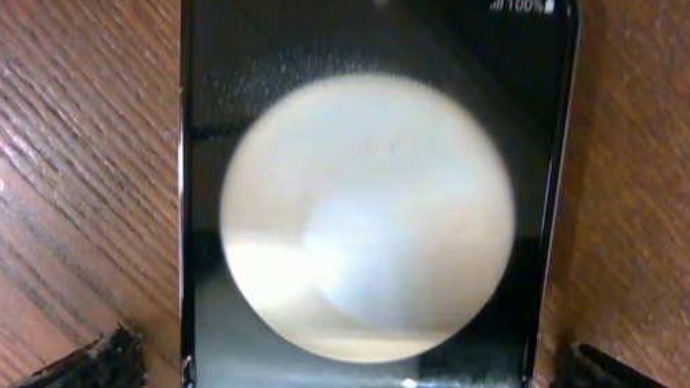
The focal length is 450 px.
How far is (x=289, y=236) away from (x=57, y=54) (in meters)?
0.060

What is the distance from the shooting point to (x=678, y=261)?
9.1 cm

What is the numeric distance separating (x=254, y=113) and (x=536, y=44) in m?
0.052

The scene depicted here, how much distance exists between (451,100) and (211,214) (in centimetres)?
5.0

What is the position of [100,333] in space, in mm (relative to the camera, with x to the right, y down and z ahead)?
(-54, 31, 99)

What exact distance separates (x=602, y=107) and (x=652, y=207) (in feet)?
0.077

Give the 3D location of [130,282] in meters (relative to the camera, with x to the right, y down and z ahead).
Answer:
(-0.046, 0.019, 0.097)

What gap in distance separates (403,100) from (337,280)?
0.118 feet

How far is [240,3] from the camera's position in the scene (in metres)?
0.082

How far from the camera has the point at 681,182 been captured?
0.292 feet

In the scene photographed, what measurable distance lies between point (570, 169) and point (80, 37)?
0.102 metres

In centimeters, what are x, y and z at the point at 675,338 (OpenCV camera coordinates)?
(7.1, 3.1, 9.3)

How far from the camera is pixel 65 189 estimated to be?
3.73 inches

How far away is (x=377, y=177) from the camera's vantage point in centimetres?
8.3

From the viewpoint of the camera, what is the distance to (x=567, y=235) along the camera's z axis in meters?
0.091

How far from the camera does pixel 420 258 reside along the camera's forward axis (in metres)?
0.084

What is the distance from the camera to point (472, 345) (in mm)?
87

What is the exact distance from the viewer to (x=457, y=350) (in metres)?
0.087
